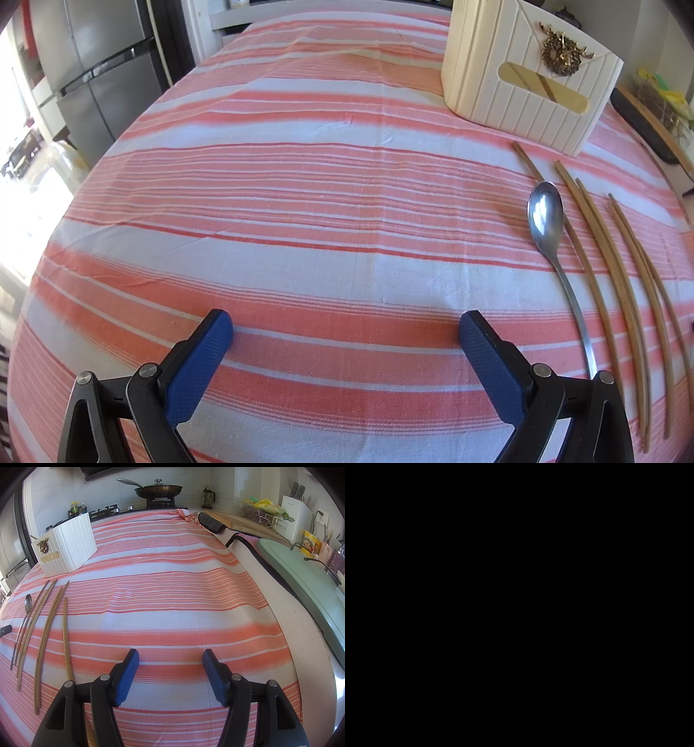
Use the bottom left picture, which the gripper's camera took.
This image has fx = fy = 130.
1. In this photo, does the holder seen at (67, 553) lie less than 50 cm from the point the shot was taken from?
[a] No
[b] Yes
b
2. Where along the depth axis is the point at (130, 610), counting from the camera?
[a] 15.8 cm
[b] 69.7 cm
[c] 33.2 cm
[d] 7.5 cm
a
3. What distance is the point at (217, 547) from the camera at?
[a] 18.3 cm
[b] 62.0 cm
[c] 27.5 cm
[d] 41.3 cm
c
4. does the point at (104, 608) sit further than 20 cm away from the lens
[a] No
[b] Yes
a
